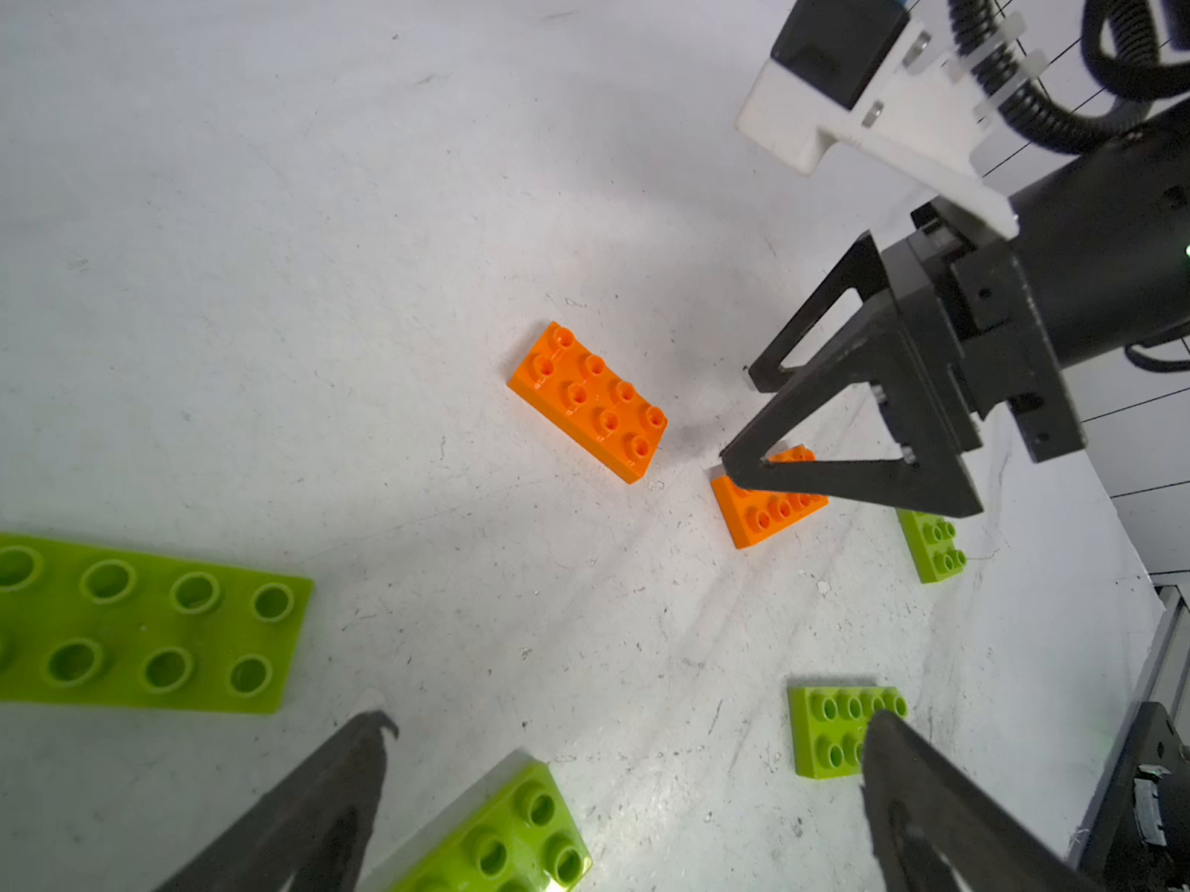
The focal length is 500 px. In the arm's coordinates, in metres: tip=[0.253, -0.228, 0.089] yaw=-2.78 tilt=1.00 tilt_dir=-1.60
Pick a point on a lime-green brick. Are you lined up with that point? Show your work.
Lime-green brick: pixel (507, 835)
Where the gripper would land if lowered straight down: (475, 712)
Gap right in the image ≈ 0.009 m
Gap up in the image ≈ -0.028 m
Image right, in the arm's axes = (cos(yaw), sin(yaw)) = (cos(-2.78), sin(-2.78)) = (-0.935, -0.354)
Image up, in the arm's axes = (-sin(yaw), cos(yaw)) = (0.354, -0.935)
Move = gap right × image right + gap up × image up = 0.009 × (-0.935, -0.354) + (-0.028) × (0.354, -0.935) = (-0.018, 0.023) m
Goal = tip + move = (0.253, -0.228) + (-0.018, 0.023) = (0.235, -0.205) m
Distance to move = √((-0.018)² + 0.023²) = 0.029 m
Lined up (within 0.02 m)? 0.029 ≥ 0.02, so no
